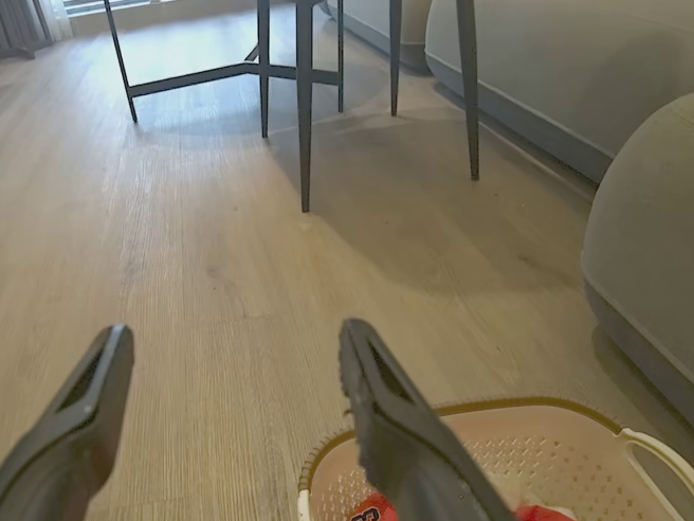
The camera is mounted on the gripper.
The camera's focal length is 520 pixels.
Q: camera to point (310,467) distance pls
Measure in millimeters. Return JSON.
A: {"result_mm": 458}
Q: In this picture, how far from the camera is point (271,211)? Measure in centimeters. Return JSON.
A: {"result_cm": 114.8}
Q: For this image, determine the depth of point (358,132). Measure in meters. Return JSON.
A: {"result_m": 1.476}
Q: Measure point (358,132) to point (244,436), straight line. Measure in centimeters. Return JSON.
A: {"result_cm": 101.4}
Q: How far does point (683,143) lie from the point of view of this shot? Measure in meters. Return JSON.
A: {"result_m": 0.595}
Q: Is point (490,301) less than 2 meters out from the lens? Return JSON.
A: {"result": true}
